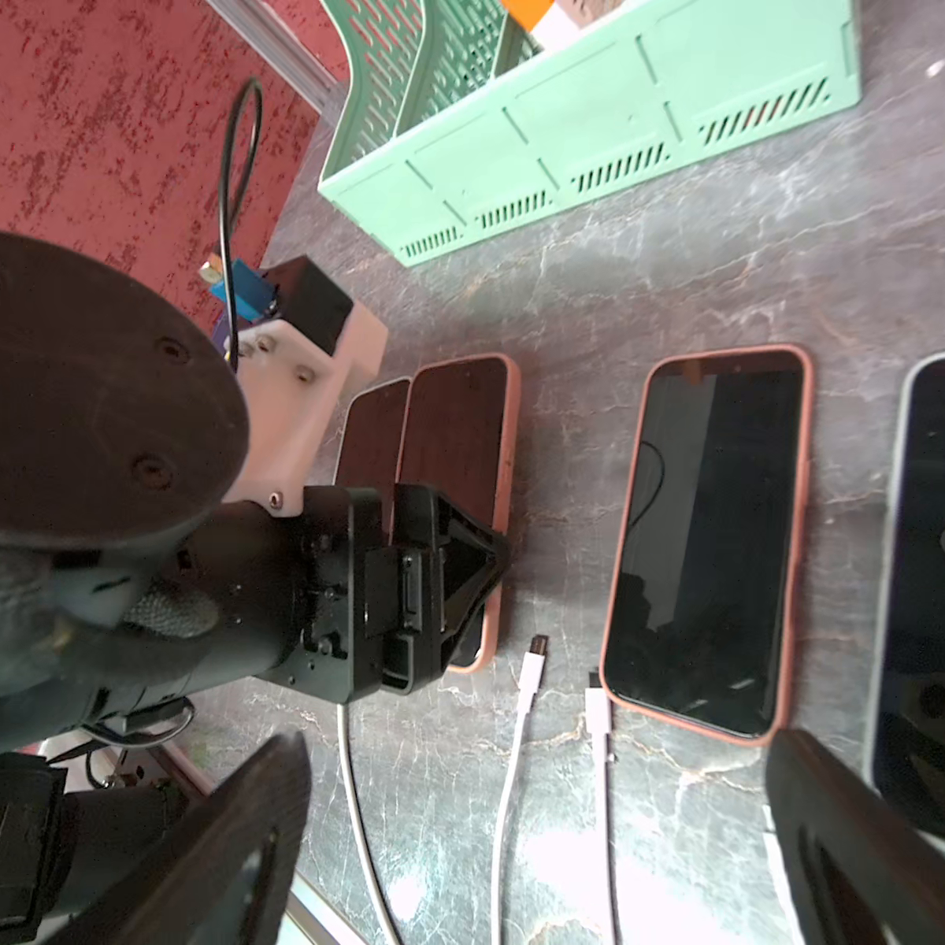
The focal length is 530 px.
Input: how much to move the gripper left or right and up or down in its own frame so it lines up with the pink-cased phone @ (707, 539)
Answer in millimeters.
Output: It's 73 mm to the right and 38 mm down in the gripper's frame.
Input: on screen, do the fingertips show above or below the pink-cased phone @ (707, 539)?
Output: The fingertips appear below the pink-cased phone @ (707, 539) in the 2D image.
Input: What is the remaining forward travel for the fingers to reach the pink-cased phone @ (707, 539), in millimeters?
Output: Roughly 125 mm ahead of the tips.
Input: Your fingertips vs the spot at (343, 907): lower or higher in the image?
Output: The fingertips are higher in the image.
